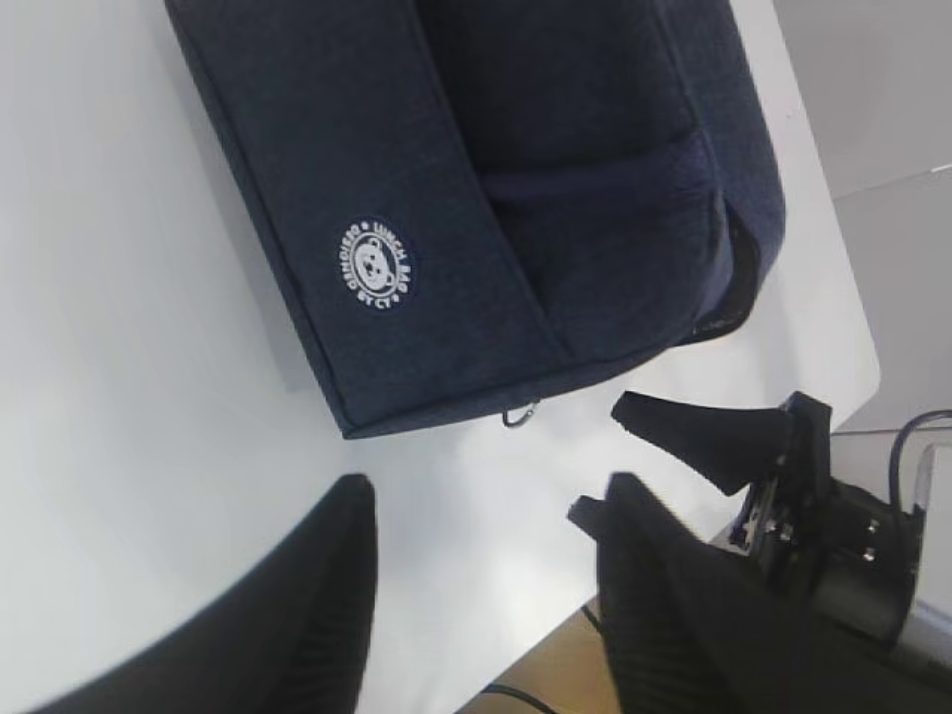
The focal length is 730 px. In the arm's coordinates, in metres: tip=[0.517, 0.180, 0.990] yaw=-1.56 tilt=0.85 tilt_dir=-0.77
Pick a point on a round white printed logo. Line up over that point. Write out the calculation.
Round white printed logo: pixel (375, 267)
Going straight down, the gripper lands at: (124, 496)
Offset right in the picture ≈ 0.053 m
Offset up in the picture ≈ 0.084 m
Picture right, in the arm's axes = (cos(yaw), sin(yaw)) = (cos(-1.56), sin(-1.56)) = (0.011, -1.000)
Picture up, in the arm's axes = (-sin(yaw), cos(yaw)) = (1.000, 0.011)
Move = offset right * picture right + offset up * picture up = 0.053 * (0.011, -1.000) + 0.084 * (1.000, 0.011) = (0.085, -0.052) m
New position = tip + move = (0.517, 0.180) + (0.085, -0.052) = (0.602, 0.128) m
Length of the move = sqrt(0.085^2 + (-0.052)^2) = 0.100 m
Lined up before moving (within 0.02 m)? 0.100 >= 0.02, so no
